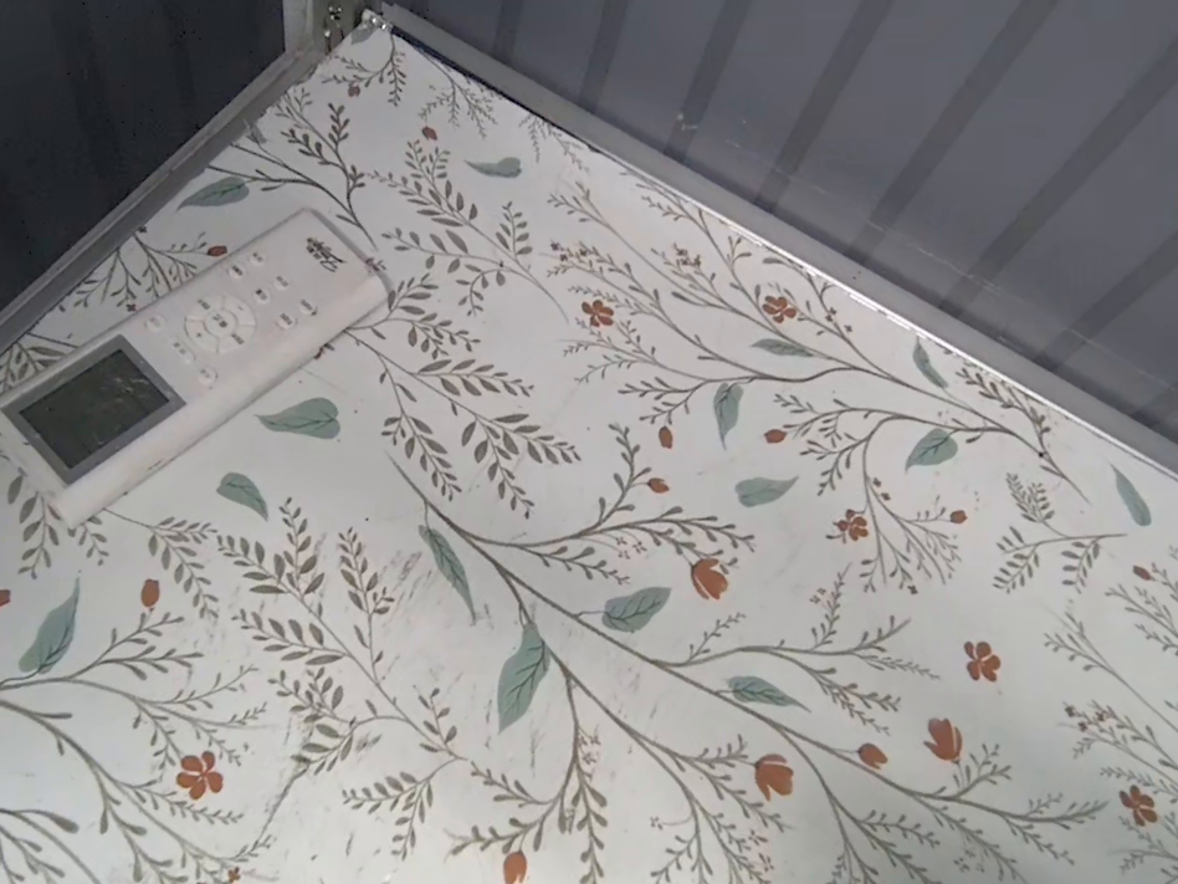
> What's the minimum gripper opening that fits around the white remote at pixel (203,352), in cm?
Roughly 5.2 centimetres.
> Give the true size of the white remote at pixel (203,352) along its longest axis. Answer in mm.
Estimated 153 millimetres.
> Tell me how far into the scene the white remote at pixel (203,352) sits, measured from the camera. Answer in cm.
Around 32.1 centimetres.
